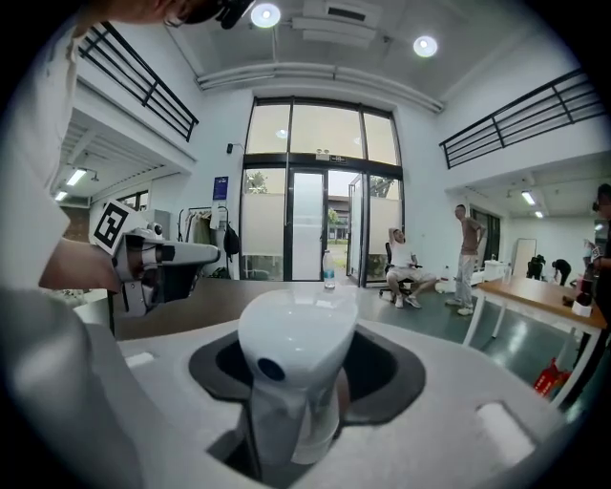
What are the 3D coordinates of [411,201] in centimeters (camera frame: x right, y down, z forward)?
(215.6, -93.0, 256.6)

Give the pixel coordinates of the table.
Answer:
(537,294)

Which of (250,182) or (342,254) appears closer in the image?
(250,182)

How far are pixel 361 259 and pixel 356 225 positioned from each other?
0.756 m

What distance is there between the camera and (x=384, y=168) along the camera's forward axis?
2690 millimetres

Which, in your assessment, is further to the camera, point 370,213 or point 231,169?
point 370,213

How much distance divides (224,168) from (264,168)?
0.768 m

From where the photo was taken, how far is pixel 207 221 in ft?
6.739

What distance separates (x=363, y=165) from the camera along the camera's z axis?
2.652 meters

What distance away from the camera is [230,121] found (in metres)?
2.223

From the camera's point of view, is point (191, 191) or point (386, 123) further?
point (386, 123)

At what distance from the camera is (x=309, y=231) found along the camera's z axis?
279.0 centimetres

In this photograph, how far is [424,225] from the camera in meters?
2.556

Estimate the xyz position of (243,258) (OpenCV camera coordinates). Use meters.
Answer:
(-1.261, 0.227, 2.744)

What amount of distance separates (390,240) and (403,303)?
1.123m

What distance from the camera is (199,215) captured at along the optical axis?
199.0cm

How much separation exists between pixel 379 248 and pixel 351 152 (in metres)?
2.125

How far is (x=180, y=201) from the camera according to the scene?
2.261 metres
